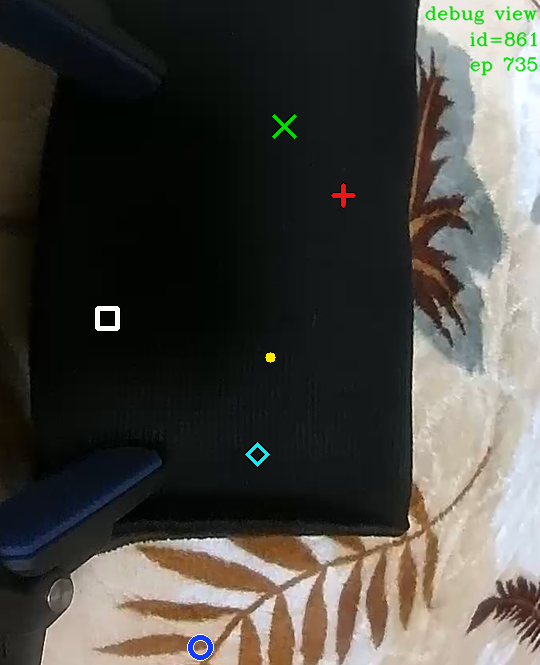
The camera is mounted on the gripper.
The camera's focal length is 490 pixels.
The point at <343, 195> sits 131 millimeters from the camera.
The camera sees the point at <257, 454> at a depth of 127 millimeters.
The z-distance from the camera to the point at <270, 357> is 126 millimeters.
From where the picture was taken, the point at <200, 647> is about 142 millimeters away.
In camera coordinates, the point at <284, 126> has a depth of 123 millimeters.
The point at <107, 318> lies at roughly 113 millimeters from the camera.
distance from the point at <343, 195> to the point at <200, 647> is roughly 151 millimeters
